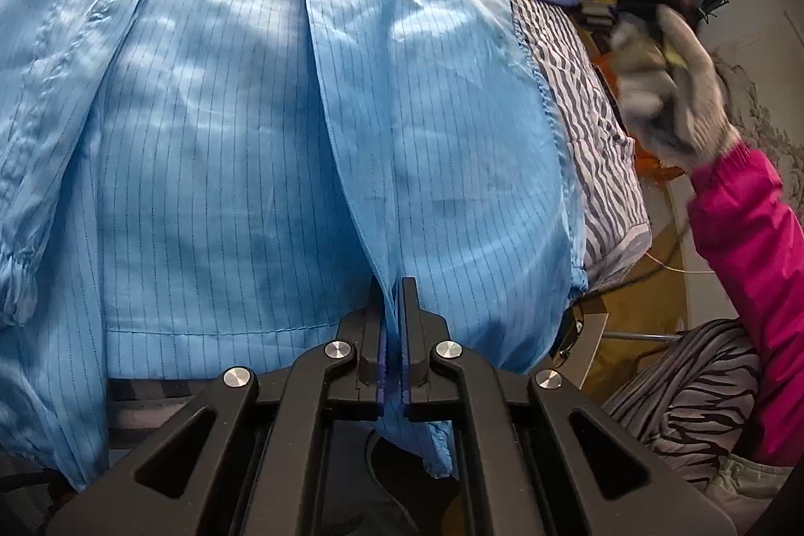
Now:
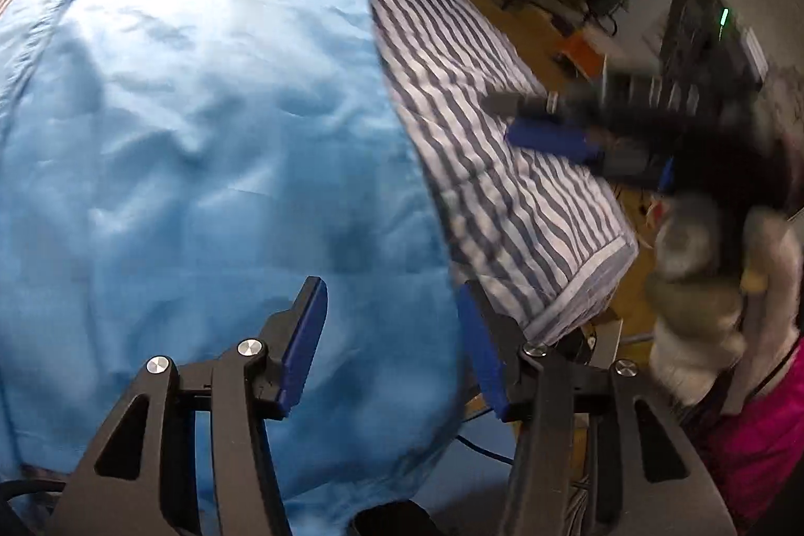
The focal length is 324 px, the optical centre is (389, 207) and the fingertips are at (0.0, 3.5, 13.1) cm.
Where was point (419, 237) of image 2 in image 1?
[557, 163]
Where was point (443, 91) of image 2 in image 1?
[558, 70]
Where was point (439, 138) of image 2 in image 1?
[561, 104]
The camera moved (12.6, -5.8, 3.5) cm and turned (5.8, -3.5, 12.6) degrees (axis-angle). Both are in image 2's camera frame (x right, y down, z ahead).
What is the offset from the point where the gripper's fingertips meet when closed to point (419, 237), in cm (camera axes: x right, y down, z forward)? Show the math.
Match in image 1: (557, 163)
Lens distortion: too large to triangulate
Depth by eye: about 18.5 cm
Right of the camera = (x - centre x) * depth / focal length = (419 - 389) * 18.5 / 324 = 1.7 cm
Down from the camera = (y - centre y) * depth / focal length = (237 - 207) * 18.5 / 324 = 1.7 cm
Offset = (right, down, depth) - fingertips = (1.7, 1.7, 18.5) - (0.0, 3.5, 13.1) = (1.7, -1.8, 5.4) cm
Would the fingertips close on that exact spot? no
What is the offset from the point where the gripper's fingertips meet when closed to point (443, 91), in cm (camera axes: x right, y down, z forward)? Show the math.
Match in image 1: (558, 70)
Lens distortion: too large to triangulate
Depth by eye: about 27.7 cm
Right of the camera: about 4.8 cm
Down from the camera: about -10.5 cm
Offset = (right, down, depth) - fingertips = (4.8, -10.5, 27.7) - (0.0, 3.5, 13.1) = (4.8, -14.0, 14.6) cm
Would the fingertips close on that exact spot? no
